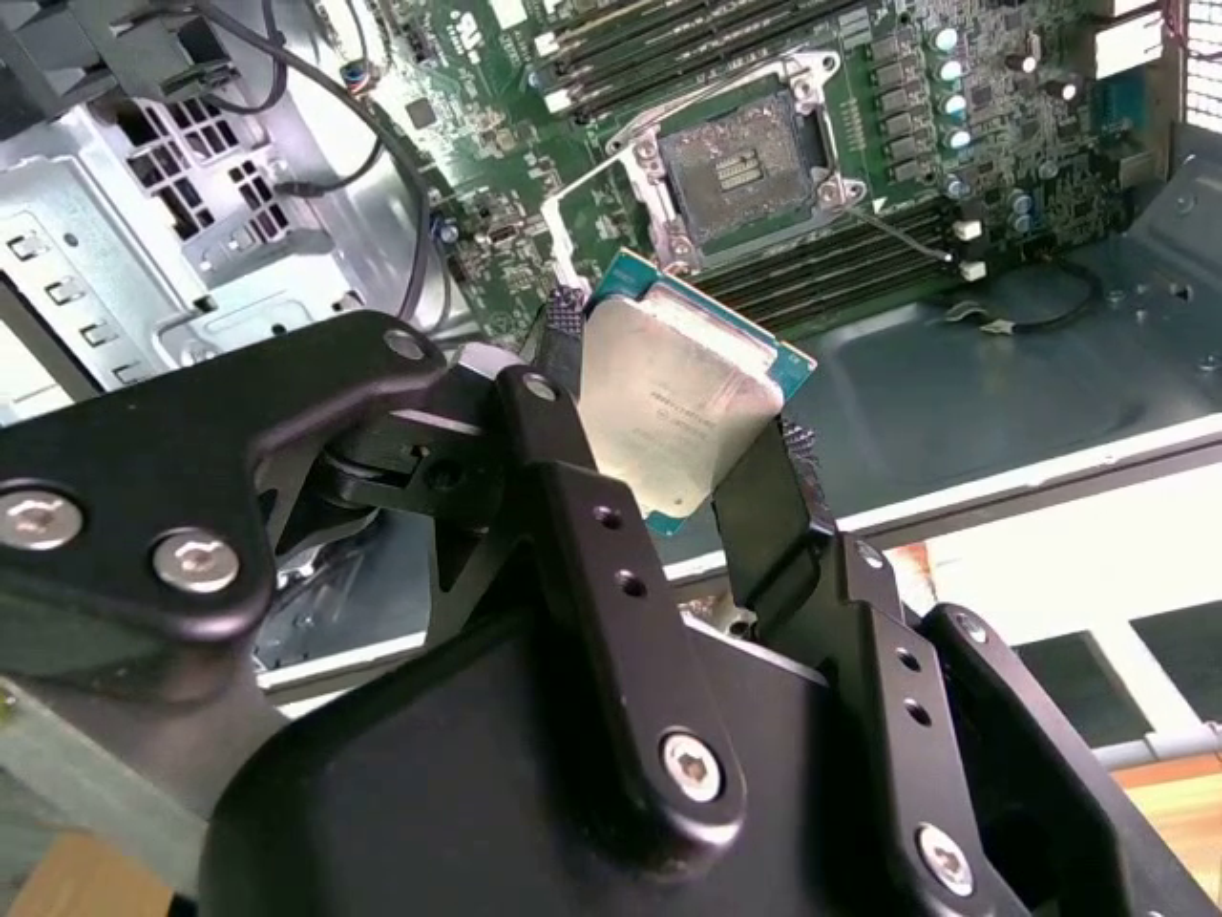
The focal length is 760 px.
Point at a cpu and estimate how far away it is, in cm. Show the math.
Location: (686, 402)
Opposite edges: (583, 317), (743, 453)
Size in pixels = sqrt((743 - 583)^2 + (453 - 317)^2) = 210 px
Physical size ≈ 4.0 cm
Distance = focal length * physical size / size in pixels = 760 * 4.0 / 210 = 14.5 cm
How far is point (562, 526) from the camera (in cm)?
8.3
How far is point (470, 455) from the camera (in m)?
0.108
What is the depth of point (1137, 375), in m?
0.273
